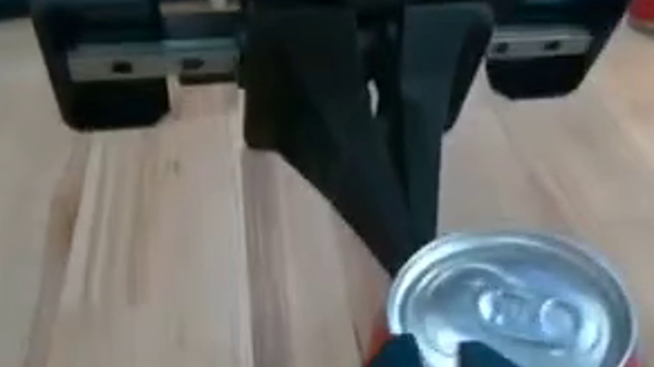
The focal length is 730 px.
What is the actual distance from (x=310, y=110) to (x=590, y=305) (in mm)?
99

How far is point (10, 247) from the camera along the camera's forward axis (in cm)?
38.0

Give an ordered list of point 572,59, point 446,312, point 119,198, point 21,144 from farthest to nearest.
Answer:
point 21,144 > point 119,198 > point 572,59 > point 446,312

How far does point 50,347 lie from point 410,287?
22.3cm

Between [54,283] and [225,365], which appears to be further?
[54,283]

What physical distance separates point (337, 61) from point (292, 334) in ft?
0.480

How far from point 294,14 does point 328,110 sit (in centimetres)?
2.9

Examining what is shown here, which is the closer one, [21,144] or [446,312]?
[446,312]

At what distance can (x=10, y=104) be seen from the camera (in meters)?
0.498

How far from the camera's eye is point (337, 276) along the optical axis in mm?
342

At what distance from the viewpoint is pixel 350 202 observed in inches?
8.10

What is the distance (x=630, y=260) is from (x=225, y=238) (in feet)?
0.651

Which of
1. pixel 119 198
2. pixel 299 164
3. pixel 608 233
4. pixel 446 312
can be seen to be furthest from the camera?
pixel 119 198

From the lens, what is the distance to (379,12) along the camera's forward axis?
226 mm

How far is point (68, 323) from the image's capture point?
0.334 m

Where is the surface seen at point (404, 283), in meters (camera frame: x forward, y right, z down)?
(0.157, 0.017, 0.022)

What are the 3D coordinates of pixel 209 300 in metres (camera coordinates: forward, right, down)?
(0.336, -0.053, 0.054)

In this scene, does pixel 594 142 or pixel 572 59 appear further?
pixel 594 142

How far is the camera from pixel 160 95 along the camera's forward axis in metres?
0.247

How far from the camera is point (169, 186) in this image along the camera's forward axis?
410mm

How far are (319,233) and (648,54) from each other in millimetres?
274

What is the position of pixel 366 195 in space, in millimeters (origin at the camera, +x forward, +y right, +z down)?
(202, 11, 4)

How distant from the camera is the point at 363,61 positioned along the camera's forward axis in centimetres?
23.3
